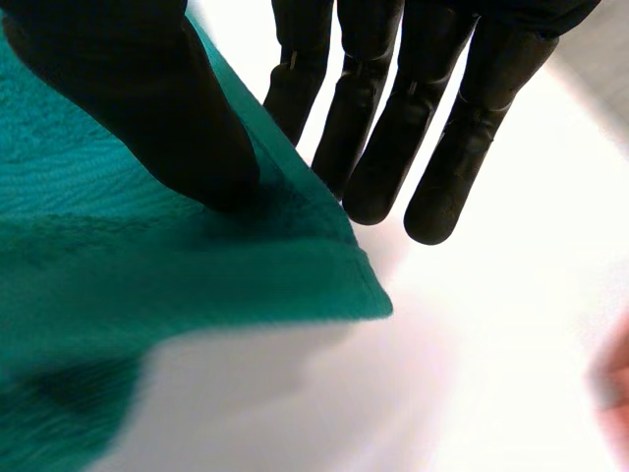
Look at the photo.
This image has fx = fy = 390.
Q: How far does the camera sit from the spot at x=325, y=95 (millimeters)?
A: 271 mm
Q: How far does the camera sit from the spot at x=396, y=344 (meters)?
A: 0.200 m
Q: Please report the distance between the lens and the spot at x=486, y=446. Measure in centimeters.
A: 19.3 cm
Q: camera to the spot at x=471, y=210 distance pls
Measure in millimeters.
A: 282 mm
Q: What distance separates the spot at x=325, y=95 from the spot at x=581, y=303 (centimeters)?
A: 24.2 cm
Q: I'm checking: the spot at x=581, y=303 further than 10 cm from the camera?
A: yes
